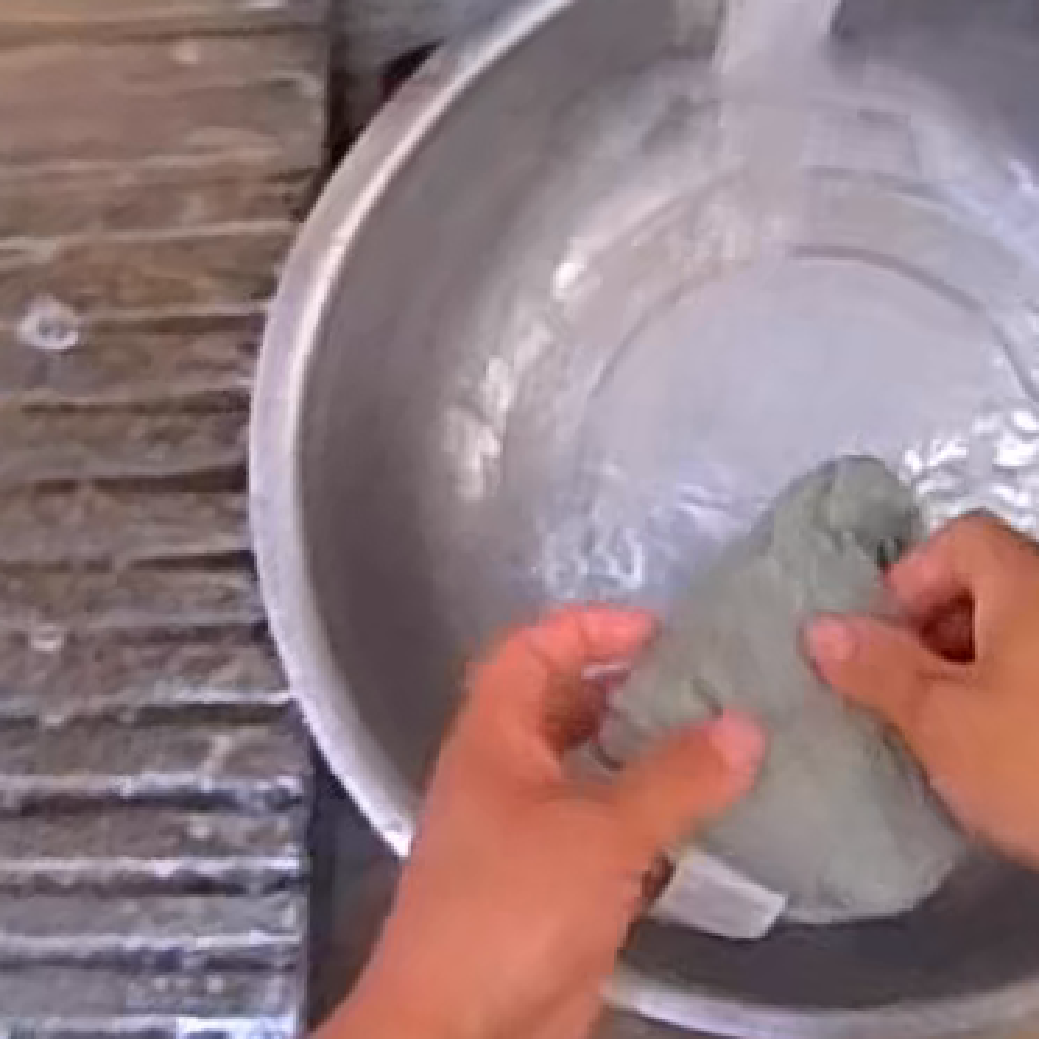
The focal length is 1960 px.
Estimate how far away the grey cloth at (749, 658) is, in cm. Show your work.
Edges: (835, 457), (835, 926)
Real size ≈ 12.8 cm
Apparent size = 926 − 457 = 469 px
Depth = focal length × real size / apparent size = 1960 × 12.8 / 469 = 53.5 cm
